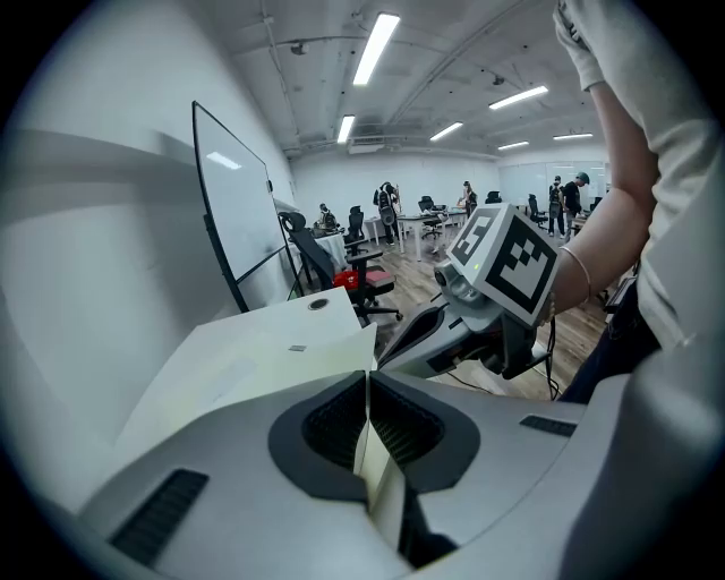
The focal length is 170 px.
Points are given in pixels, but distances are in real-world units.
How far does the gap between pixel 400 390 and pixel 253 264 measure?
104.4 cm

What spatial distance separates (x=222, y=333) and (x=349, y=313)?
1.330 ft

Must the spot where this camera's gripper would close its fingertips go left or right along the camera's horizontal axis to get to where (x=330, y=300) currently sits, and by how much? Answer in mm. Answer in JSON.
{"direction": "left", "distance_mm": 108}

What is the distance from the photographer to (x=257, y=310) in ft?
1.735

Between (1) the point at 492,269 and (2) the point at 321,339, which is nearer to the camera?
(1) the point at 492,269

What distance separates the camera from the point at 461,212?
282.9 centimetres

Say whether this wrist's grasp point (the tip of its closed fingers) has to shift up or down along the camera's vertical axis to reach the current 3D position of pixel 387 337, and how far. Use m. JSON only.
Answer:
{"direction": "down", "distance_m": 0.356}

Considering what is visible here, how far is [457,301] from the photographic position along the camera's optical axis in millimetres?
144

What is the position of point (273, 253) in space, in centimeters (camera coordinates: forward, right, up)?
(126.4, -72.5, 28.5)

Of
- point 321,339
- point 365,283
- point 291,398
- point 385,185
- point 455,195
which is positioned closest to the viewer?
point 291,398

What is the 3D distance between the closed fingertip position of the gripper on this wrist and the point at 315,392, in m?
0.047

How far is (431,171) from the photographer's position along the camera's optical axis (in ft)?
14.743

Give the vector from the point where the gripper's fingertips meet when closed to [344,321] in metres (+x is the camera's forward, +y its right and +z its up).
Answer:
(0.286, -0.052, -0.024)

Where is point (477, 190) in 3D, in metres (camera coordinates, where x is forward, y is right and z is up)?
(4.672, 3.834, 3.305)

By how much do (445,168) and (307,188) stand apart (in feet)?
14.105

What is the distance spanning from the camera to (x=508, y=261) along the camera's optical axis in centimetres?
9.2

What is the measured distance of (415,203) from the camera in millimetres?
4720

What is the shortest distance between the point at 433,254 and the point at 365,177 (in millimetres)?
3068

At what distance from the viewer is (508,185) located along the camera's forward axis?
165.98 inches

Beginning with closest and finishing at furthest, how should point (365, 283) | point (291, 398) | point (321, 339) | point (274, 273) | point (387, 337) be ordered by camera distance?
point (291, 398)
point (321, 339)
point (365, 283)
point (387, 337)
point (274, 273)

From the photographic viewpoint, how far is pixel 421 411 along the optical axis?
0.062 metres

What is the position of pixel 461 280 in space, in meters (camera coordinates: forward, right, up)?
(0.141, 0.088, 0.007)

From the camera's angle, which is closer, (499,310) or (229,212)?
(499,310)

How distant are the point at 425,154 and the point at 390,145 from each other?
117.7cm

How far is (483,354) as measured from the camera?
142mm

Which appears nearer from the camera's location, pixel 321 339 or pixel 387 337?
pixel 321 339

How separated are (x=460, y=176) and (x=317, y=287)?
18.642 feet
